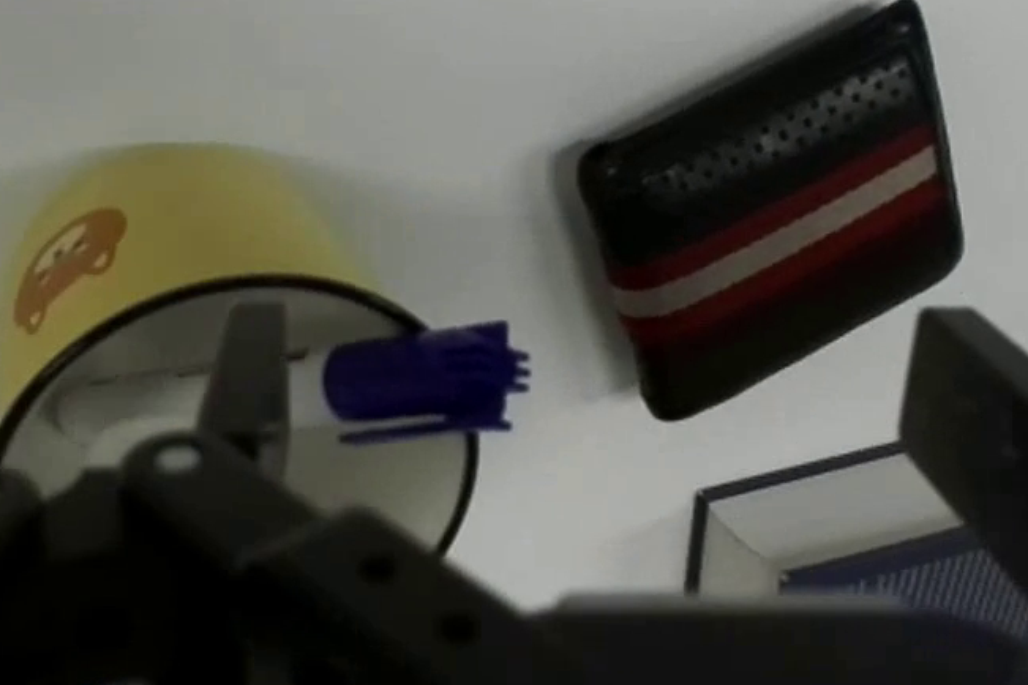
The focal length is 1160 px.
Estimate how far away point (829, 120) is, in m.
0.31
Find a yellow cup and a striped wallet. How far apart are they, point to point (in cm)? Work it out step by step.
Yellow cup: pixel (180, 232), depth: about 23.6 cm
Striped wallet: pixel (769, 201), depth: about 31.2 cm
Offset across the image: about 14.5 cm
Depth offset = 31.2 - 23.6 = 7.6 cm
Distance = sqrt(offset across the image^2 + depth offset^2) = sqrt(14.5^2 + 7.6^2) = 16.4 cm
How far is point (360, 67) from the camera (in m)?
0.28
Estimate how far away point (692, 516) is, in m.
0.39
